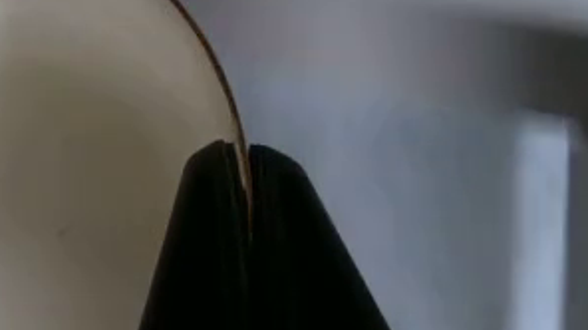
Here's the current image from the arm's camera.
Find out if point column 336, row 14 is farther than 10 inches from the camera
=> Yes.
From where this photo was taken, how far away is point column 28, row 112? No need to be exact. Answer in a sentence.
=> Looking through the camera, point column 28, row 112 is about 6 inches away.
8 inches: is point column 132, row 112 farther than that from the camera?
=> No.
